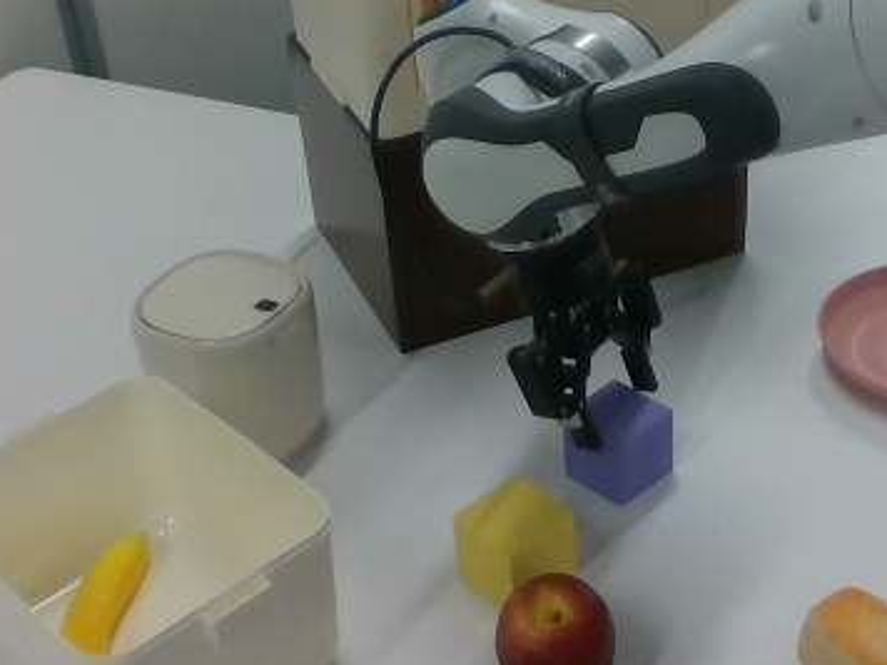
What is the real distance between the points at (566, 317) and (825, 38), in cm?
38.6
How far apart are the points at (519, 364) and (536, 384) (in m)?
0.019
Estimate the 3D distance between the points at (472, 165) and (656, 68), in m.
0.135
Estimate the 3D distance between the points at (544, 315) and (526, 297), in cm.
1.8
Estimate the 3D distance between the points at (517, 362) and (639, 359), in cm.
12.5
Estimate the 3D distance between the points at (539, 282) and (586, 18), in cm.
20.1
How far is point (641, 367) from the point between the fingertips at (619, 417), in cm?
4.2
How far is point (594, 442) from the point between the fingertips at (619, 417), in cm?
4.4
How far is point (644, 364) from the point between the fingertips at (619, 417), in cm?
4.4
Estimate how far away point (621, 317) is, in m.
1.123
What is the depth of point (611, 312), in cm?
111.1
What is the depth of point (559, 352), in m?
1.094
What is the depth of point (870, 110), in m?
0.759
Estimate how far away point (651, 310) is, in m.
1.154
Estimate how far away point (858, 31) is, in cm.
73.3
